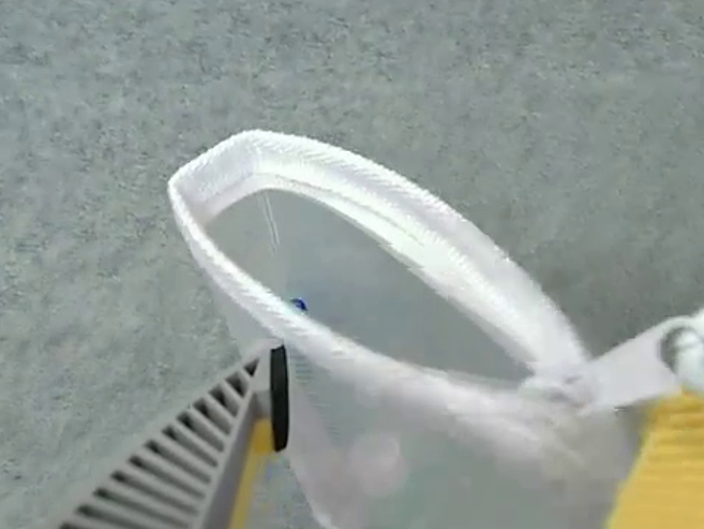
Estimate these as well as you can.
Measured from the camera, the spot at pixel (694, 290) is 15.1 inches away.
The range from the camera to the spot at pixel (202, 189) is 6.1 inches.
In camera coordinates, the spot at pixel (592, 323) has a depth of 14.2 inches.
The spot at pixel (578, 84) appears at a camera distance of 16.9 inches.
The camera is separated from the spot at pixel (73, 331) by 11.9 inches.
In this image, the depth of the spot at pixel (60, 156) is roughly 13.2 inches.
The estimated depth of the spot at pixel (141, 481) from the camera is 3.5 inches.
